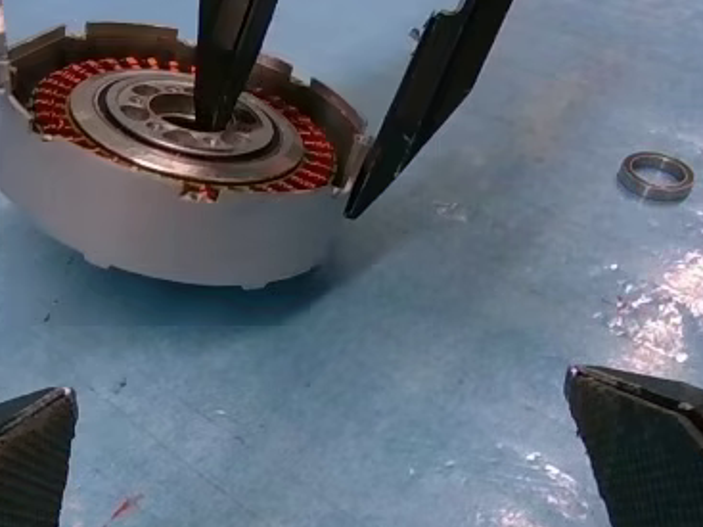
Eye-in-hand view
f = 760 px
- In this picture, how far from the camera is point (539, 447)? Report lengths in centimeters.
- 19.0 centimetres
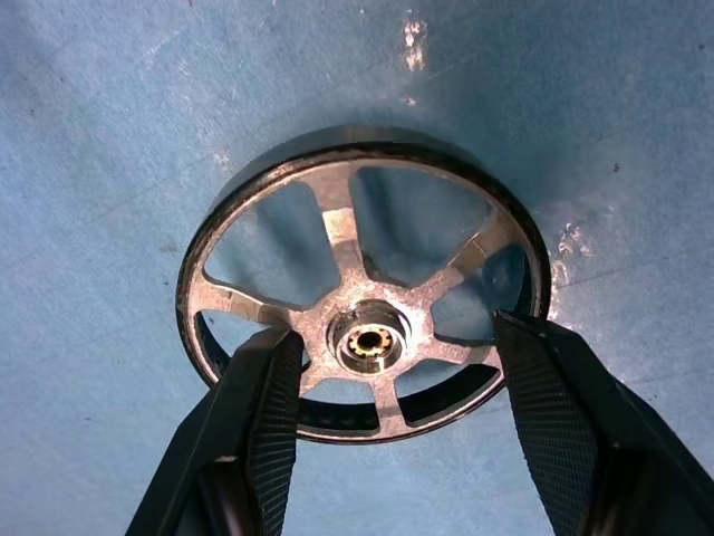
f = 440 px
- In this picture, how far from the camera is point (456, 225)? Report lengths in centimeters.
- 10.9 centimetres
